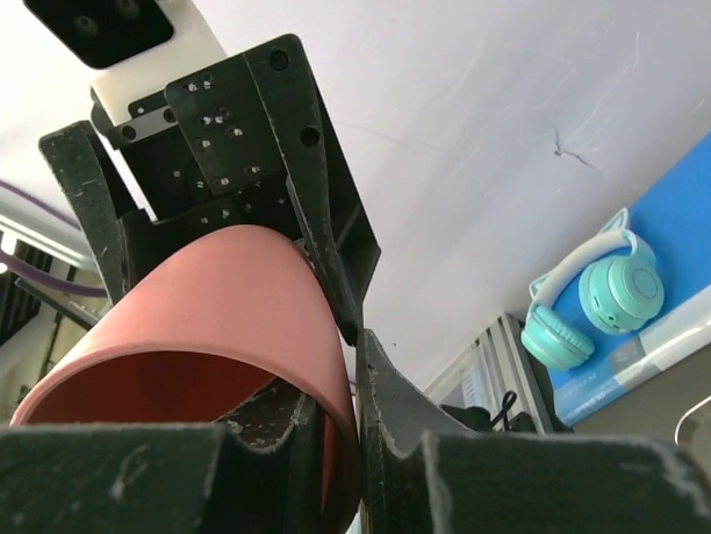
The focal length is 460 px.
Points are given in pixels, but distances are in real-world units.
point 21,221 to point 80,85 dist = 0.270 m.
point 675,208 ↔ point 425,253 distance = 0.339 m.
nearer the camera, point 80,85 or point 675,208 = Point 675,208.
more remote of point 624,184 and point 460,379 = Point 460,379.
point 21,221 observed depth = 0.755 m.
